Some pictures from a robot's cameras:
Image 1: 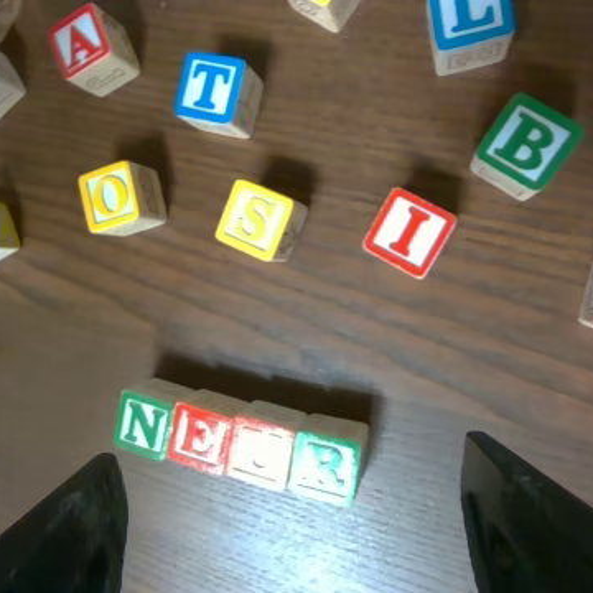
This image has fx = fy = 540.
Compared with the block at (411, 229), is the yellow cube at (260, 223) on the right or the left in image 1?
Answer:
Left
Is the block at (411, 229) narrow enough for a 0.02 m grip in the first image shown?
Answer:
No
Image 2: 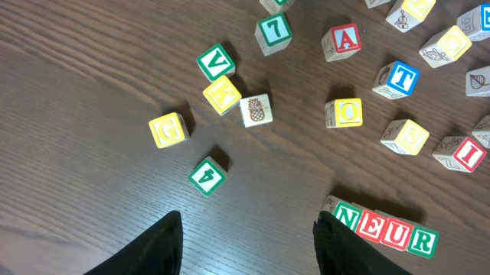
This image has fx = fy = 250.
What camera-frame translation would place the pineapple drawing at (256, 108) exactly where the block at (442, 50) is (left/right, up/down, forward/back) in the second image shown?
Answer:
Right 0.207 m / up 0.066 m / forward 0.012 m
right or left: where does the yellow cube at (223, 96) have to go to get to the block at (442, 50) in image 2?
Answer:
Right
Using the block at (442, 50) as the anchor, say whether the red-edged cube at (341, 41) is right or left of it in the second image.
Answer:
Left
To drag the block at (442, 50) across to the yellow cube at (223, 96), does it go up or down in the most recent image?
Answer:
Down
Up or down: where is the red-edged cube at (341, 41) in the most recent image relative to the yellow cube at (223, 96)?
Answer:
Up
